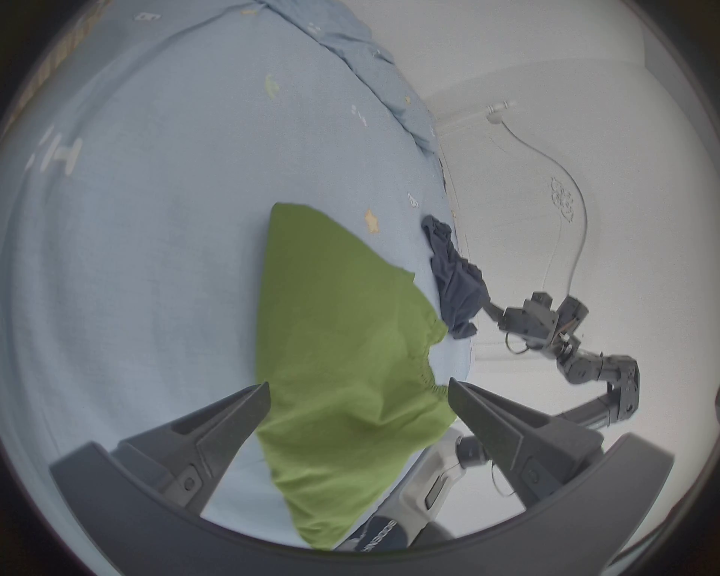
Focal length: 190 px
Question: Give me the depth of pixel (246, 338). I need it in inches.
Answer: Approximately 4.8 in.

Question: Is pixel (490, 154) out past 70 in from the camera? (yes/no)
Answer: No.

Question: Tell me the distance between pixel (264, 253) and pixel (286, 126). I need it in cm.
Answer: Approximately 15.2 cm.

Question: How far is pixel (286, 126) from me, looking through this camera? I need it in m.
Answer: Approximately 0.168 m.

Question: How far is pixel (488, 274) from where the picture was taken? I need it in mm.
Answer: Approximately 782 mm.

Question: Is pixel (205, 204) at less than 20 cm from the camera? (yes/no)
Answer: Yes.

